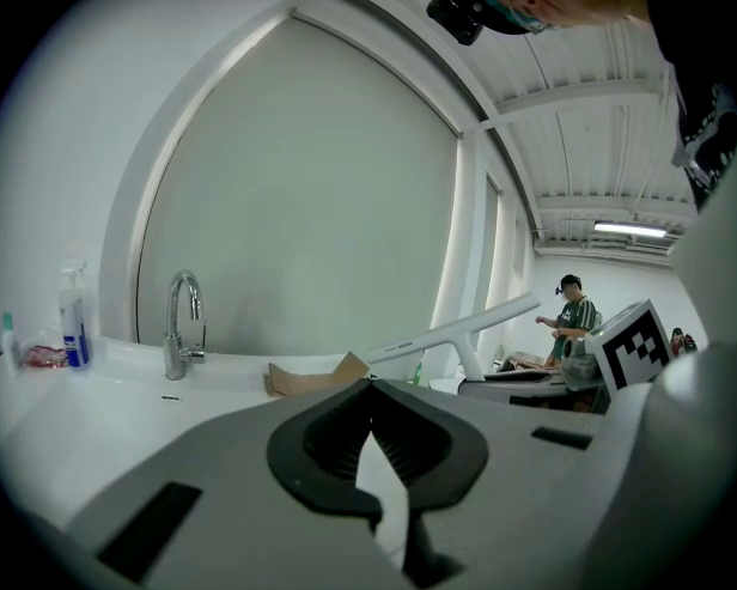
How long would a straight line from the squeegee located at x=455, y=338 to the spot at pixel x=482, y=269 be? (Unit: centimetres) It comes to 187.8 cm.
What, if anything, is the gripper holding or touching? A thin white piece is between the gripper's black jaws, though it isn't clear what it is.
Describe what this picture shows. A fisheye view over a gripper shows a white sink with a chrome faucet, a piece of brown cardboard, large covered windows, and people in a white room.
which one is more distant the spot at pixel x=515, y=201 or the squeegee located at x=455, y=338 The spot at pixel x=515, y=201, it's more distant.
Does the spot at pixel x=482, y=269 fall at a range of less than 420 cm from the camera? yes
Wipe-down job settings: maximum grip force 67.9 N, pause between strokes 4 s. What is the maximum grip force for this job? The maximum grip force is 67.9 N.
